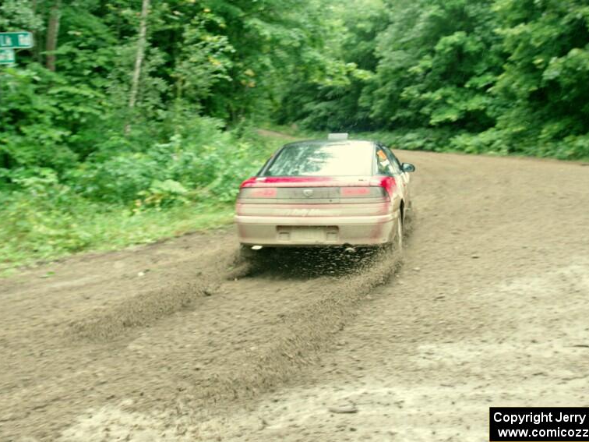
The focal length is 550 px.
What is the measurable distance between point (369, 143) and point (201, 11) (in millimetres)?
10059

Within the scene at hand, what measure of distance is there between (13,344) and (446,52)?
1073 inches

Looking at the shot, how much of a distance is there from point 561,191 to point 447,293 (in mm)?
6857

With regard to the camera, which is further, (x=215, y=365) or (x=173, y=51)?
(x=173, y=51)

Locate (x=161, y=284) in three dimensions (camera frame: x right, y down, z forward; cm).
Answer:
(-140, 67, 583)

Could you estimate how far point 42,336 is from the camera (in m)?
4.47

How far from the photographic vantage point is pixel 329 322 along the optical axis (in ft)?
14.9

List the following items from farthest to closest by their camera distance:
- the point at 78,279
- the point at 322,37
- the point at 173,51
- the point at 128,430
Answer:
the point at 322,37 → the point at 173,51 → the point at 78,279 → the point at 128,430

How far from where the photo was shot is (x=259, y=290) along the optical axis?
560cm

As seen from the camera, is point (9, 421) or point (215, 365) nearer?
point (9, 421)

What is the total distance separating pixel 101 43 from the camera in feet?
41.3

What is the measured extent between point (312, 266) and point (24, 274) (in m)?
3.38

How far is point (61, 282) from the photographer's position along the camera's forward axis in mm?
6123

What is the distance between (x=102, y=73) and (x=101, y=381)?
1080 centimetres

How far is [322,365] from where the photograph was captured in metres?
3.76

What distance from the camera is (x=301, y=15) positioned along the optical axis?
57.6 feet

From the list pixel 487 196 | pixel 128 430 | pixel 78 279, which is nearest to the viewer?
pixel 128 430

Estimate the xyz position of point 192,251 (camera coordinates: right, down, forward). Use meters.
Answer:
(-1.36, 0.41, 7.41)

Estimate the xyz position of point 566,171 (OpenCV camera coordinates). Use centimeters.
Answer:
(703, -127, 1418)

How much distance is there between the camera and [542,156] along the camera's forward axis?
19082 millimetres

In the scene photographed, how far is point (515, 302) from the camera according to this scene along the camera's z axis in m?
4.76

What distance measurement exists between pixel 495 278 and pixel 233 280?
2746 millimetres

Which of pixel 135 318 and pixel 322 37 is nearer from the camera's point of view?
pixel 135 318
